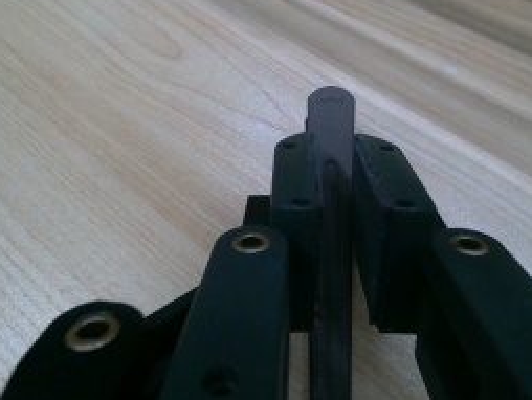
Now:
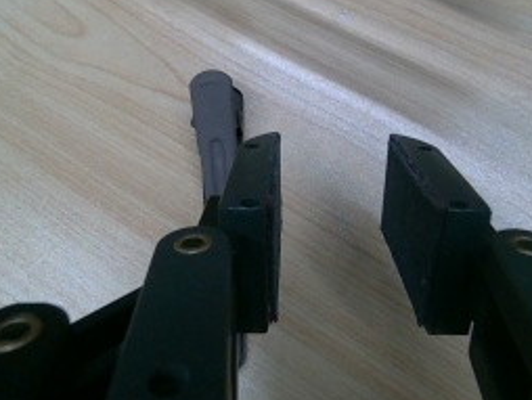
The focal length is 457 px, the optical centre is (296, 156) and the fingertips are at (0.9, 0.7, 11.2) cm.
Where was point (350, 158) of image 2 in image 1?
[457, 202]
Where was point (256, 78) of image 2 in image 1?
[360, 116]
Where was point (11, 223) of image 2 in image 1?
[81, 236]
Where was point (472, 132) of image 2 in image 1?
out of view
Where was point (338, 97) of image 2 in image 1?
[447, 143]
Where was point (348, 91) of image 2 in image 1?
[458, 138]
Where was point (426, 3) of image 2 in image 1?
out of view
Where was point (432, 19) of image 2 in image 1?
out of view
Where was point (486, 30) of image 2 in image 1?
out of view
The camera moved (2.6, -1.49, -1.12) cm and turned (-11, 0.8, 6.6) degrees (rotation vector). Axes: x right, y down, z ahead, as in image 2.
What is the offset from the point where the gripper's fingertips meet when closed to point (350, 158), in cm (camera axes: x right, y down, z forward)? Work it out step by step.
In image 1: (457, 202)
Lens distortion: small
With the camera's turn undone = (457, 202) rotated by (11, -0.8, -6.6) degrees = (449, 96)
Disparity in x = 449 - 350 = 99 px
Pixels from centre = 449 - 296 = 153 px
Depth = (focal length × move right - pixels from centre × move ahead) / disparity = (457 × 2.6 - 153 × (-1.12)) / 99 = (1188.2 - (-171.36)) / 99 = 1359.56 / 99 = 13.7 cm
Right of the camera = (x - centre x) × depth / focal length = (350 - 296) × 13.7 / 457 = 1.6 cm
Down from the camera = (y - centre y) × depth / focal length = (158 - 156) × 13.7 / 457 = 0.1 cm
From the fingertips = (right, down, depth) - fingertips = (1.6, 0.1, 13.7) - (0.9, 0.7, 11.2) = (0.7, -0.6, 2.5) cm
If I closed now, would that point be between the fingertips? no
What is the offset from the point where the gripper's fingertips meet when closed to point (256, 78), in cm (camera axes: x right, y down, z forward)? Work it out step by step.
In image 1: (360, 116)
Lens distortion: small
With the camera's turn undone = (360, 116) rotated by (11, -0.8, -6.6) degrees = (345, 18)
Disparity in x = 345 - 256 = 89 px
Pixels from centre = 345 - 296 = 49 px
Depth = (focal length × move right - pixels from centre × move ahead) / disparity = (457 × 2.6 - 49 × (-1.12)) / 89 = (1188.2 - (-54.88)) / 89 = 1243.08 / 89 = 14.0 cm
Right of the camera = (x - centre x) × depth / focal length = (256 - 296) × 14.0 / 457 = -1.2 cm
Down from the camera = (y - centre y) × depth / focal length = (78 - 156) × 14.0 / 457 = -2.4 cm
From the fingertips = (right, down, depth) - fingertips = (-1.2, -2.4, 14.0) - (0.9, 0.7, 11.2) = (-2.1, -3.1, 2.8) cm
If I closed now, would that point be between the fingertips? no
